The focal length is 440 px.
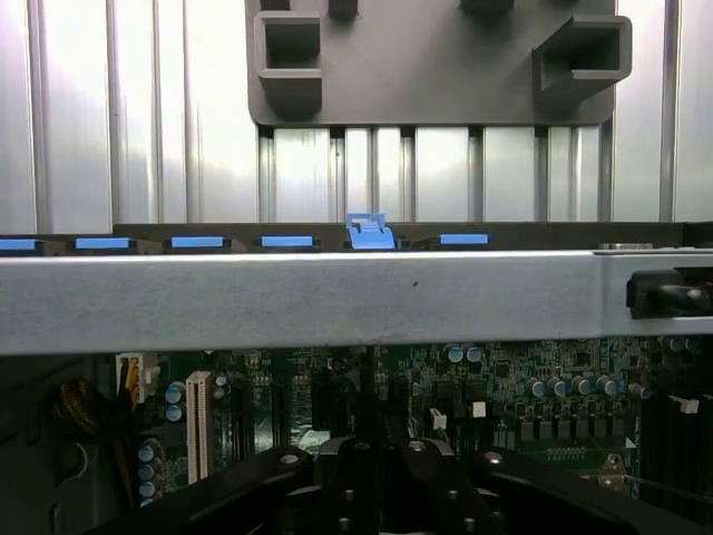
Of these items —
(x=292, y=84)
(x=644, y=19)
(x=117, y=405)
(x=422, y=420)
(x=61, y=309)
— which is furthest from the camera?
(x=644, y=19)

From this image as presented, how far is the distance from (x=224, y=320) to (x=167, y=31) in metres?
0.231

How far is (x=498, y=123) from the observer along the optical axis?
0.253 metres

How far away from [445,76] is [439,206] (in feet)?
0.241

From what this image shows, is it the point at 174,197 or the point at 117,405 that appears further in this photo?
the point at 174,197

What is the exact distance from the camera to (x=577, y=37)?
0.222 meters

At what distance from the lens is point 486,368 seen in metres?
0.240

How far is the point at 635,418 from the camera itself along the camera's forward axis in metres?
0.248

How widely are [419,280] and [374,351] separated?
0.524 feet

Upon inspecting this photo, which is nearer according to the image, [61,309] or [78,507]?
[61,309]

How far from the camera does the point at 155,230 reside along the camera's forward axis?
232 mm

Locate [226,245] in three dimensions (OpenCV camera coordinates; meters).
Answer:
(-0.030, -0.006, 0.101)

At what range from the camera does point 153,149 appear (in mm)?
242

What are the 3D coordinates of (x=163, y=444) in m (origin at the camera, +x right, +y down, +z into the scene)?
(-0.100, 0.089, 0.227)

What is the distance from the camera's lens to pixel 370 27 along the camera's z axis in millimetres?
243

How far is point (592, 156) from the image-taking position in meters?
0.261

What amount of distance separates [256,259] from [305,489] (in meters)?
0.053
